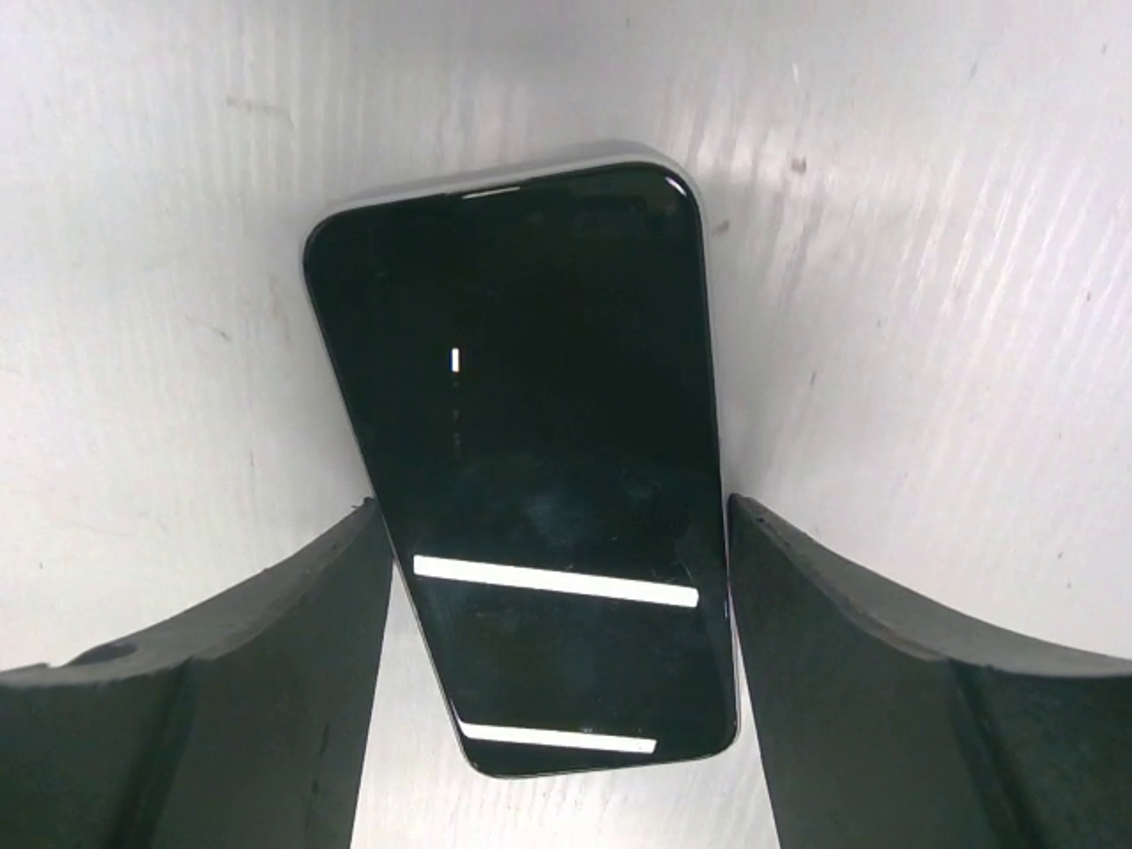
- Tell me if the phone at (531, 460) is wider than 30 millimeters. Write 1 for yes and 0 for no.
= 1
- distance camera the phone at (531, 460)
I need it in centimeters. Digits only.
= 13.8
